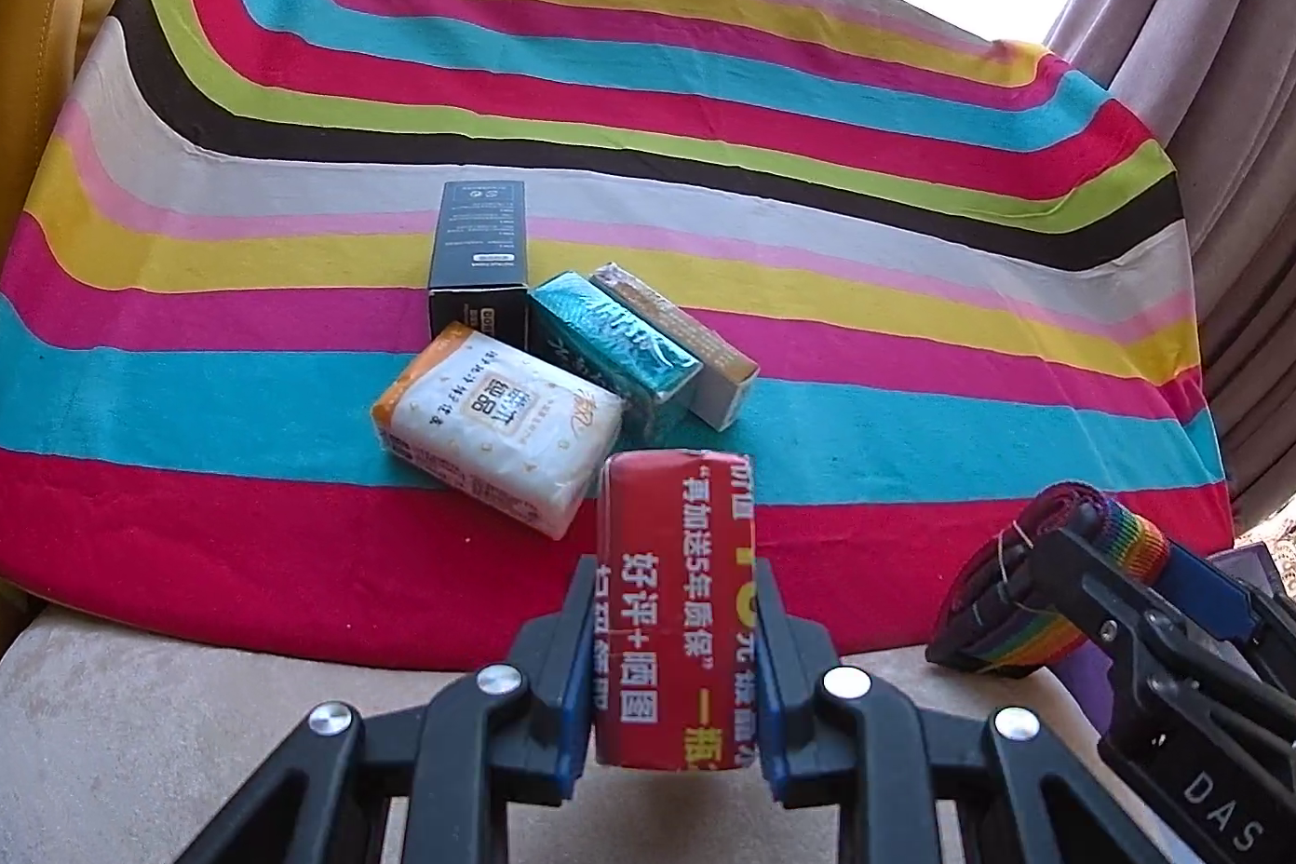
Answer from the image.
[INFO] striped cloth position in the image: column 762, row 151
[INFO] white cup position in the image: not found
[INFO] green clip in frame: no
